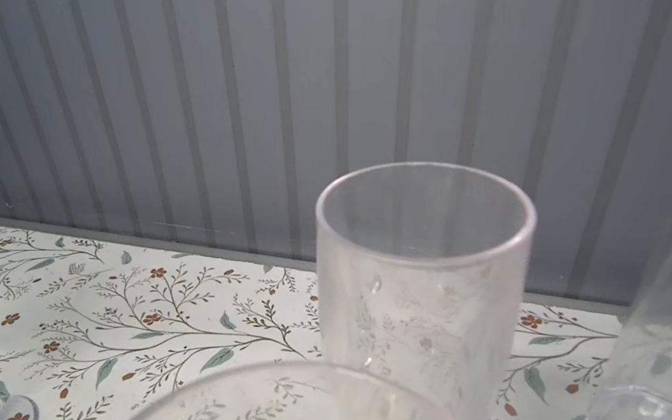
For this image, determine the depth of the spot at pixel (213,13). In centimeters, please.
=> 43.0
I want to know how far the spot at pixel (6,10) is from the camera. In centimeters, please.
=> 48.9
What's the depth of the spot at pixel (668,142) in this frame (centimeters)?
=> 37.9
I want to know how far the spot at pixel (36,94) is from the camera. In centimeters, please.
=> 52.6
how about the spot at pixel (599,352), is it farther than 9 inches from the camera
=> Yes.
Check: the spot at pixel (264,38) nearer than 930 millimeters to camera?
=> Yes.
